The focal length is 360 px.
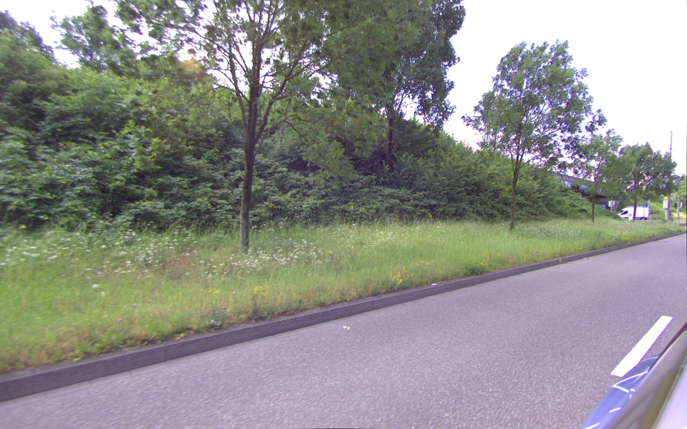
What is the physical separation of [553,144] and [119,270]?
16.9 metres

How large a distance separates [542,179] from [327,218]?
21774mm

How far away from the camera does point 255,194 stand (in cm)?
1298

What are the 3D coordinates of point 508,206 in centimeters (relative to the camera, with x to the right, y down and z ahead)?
(1059, -21, 2217)

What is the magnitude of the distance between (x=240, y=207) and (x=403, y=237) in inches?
214

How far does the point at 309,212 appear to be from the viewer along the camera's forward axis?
1345 centimetres

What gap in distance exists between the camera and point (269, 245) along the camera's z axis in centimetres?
862

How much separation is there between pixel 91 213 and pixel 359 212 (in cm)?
924

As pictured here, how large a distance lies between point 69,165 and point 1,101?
4.90 m

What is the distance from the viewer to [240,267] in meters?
6.93

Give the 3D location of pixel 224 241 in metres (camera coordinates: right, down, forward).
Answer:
(-2.72, 0.72, 8.44)

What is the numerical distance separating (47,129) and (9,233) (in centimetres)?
560

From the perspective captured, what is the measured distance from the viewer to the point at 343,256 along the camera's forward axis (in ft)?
29.2

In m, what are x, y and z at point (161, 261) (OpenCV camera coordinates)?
(-3.73, 1.04, 7.46)

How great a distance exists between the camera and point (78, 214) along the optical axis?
8.93 metres

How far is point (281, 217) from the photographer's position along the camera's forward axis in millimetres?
12443

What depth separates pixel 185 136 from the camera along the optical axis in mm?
14056

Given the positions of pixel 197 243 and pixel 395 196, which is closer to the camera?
pixel 197 243

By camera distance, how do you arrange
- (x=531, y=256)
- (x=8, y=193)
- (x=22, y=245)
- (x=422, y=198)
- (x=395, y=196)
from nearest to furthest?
1. (x=22, y=245)
2. (x=8, y=193)
3. (x=531, y=256)
4. (x=395, y=196)
5. (x=422, y=198)

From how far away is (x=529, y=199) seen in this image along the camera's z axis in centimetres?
2444

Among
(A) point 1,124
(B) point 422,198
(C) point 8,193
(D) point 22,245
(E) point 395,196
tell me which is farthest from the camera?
(B) point 422,198

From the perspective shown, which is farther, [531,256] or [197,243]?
[531,256]

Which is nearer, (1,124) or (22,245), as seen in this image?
(22,245)
